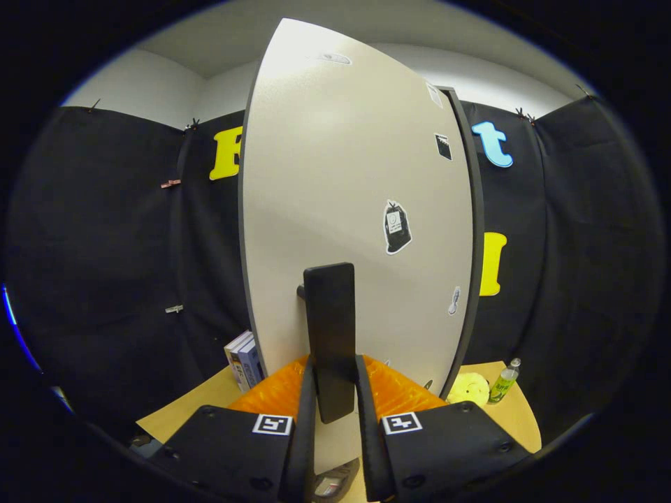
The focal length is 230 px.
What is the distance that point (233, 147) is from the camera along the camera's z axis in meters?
0.82

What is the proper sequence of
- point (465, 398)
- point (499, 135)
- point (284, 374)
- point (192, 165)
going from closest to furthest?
point (284, 374), point (465, 398), point (499, 135), point (192, 165)

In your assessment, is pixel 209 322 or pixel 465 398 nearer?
pixel 465 398

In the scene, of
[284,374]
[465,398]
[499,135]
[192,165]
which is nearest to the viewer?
[284,374]

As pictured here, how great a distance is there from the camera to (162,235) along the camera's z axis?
0.80 metres

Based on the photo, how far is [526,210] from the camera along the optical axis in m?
0.71

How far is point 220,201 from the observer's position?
851mm

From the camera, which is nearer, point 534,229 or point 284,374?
point 284,374

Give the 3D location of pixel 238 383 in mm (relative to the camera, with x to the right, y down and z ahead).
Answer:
(-309, 472, 561)

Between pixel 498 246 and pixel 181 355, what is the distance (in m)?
1.49

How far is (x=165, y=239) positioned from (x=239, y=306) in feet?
1.58

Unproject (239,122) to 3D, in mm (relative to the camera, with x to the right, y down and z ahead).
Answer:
(-431, -669, 806)

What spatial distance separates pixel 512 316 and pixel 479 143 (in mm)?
887

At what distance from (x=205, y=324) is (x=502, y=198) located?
141.3 cm

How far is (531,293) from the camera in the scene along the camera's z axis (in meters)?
0.74

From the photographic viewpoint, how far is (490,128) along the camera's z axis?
0.70 metres

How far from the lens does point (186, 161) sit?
85.4 cm

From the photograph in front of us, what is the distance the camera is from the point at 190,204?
85.3cm

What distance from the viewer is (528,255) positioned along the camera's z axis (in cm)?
73.2

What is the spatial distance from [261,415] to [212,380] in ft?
2.68

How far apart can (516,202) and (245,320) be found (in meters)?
1.27

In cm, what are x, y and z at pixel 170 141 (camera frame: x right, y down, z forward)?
(-82.3, -64.2, 78.4)
